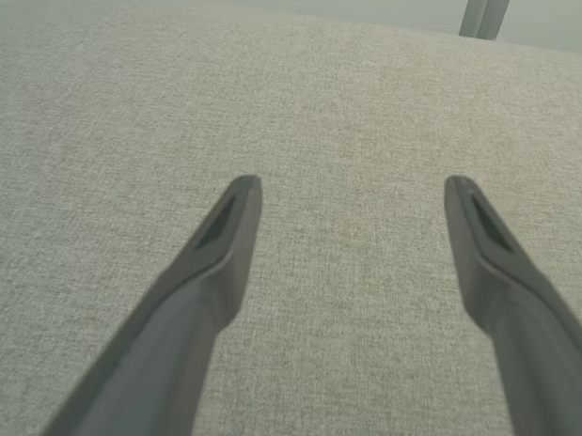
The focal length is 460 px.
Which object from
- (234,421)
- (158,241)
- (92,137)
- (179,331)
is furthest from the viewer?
(92,137)

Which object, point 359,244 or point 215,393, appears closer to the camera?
point 215,393

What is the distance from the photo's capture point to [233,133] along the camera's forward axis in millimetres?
263

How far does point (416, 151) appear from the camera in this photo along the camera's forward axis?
25.9 cm

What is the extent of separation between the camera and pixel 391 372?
0.580ft

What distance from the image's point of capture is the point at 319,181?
238 mm

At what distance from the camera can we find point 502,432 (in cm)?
16.4

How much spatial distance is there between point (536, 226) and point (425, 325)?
8.6cm

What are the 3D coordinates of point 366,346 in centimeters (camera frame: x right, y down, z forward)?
(3.0, 5.0, 18.3)

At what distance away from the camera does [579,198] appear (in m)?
0.237

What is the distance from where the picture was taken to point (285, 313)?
0.191 m

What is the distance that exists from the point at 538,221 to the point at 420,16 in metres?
0.591

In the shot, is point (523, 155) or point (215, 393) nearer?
point (215, 393)

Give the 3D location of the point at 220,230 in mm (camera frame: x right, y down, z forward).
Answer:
(-14, 2, 94)

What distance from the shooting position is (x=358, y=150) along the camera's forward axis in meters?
0.257

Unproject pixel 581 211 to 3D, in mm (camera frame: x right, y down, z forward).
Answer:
(154, -2, 231)

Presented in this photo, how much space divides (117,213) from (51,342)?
6.2cm

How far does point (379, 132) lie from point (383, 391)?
0.498ft

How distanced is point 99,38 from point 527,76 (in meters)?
0.328

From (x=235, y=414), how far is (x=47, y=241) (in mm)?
112

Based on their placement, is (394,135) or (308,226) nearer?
(308,226)

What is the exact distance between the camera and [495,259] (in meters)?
0.083

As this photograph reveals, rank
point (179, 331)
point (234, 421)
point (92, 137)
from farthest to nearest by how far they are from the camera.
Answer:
point (92, 137)
point (234, 421)
point (179, 331)
